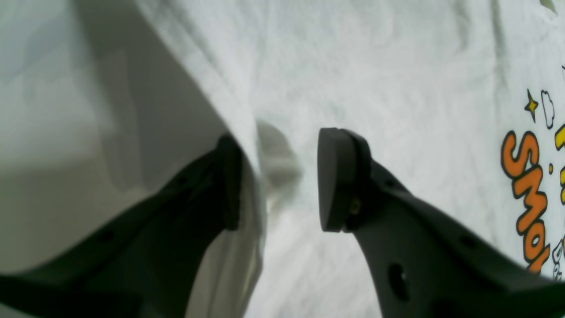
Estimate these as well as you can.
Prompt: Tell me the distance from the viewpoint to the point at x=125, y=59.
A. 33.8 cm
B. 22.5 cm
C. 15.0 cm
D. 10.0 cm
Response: D.

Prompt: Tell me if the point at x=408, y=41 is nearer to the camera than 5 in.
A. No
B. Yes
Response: A.

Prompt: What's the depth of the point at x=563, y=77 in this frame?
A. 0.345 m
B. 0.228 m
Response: B.

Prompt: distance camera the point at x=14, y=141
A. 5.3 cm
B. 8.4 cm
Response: B.

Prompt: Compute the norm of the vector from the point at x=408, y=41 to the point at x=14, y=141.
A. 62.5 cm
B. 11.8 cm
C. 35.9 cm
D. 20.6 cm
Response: D.

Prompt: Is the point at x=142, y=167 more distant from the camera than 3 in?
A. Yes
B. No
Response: A.

